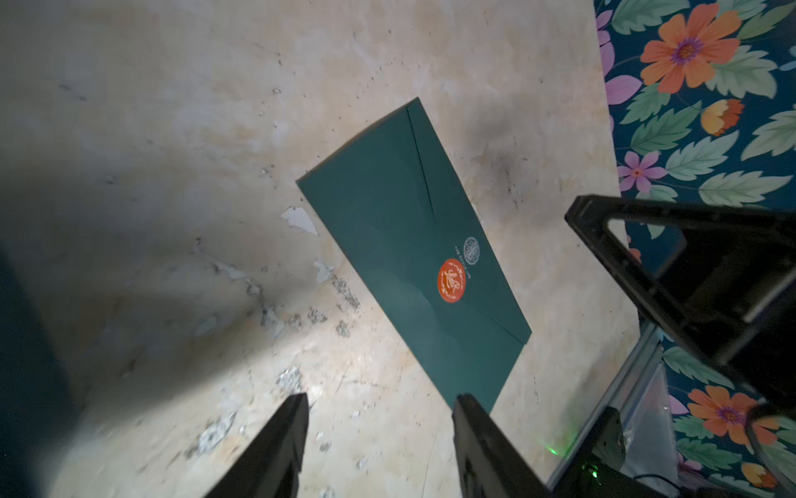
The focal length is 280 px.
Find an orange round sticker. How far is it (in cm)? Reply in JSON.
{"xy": [452, 279], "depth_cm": 21.0}
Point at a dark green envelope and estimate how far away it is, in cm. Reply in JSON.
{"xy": [385, 194], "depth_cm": 18.1}
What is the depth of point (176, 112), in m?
0.124
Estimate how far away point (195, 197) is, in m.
0.126
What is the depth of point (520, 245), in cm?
26.2
